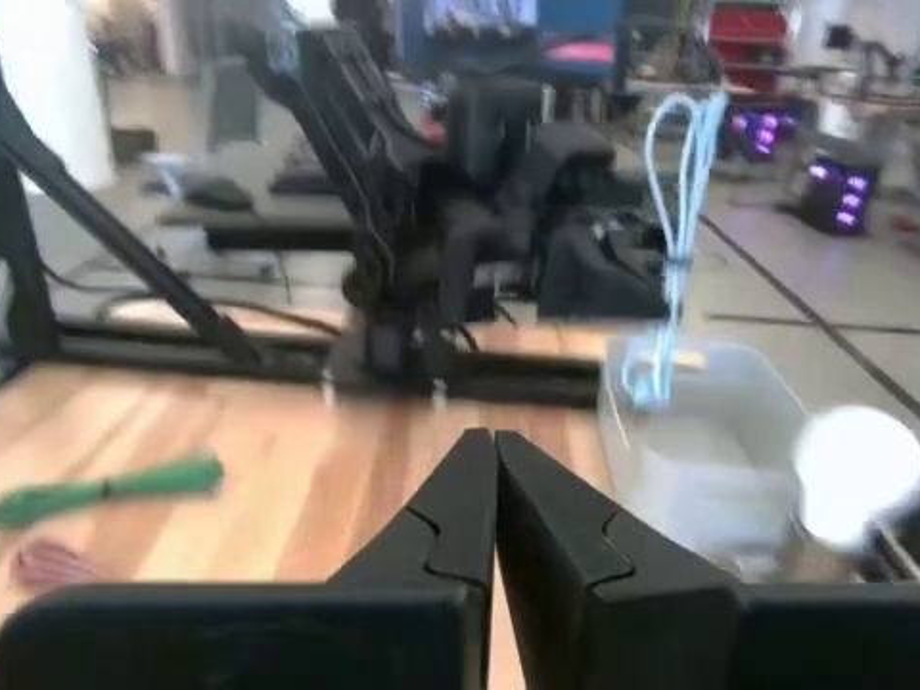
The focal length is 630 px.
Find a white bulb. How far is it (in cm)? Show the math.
Location: (861, 460)
Endpoints: (799, 517), (900, 423)
Span in the image = √((900 − 799)² + (517 − 423)²) = 138 px
Actual span ≈ 7.5 cm
Depth = focal length × actual span / span in the image = 630 × 7.5 / 138 = 34.2 cm
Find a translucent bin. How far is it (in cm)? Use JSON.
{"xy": [698, 505], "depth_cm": 41.7}
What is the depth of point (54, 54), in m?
3.399
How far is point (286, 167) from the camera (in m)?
1.070
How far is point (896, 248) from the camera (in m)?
4.353
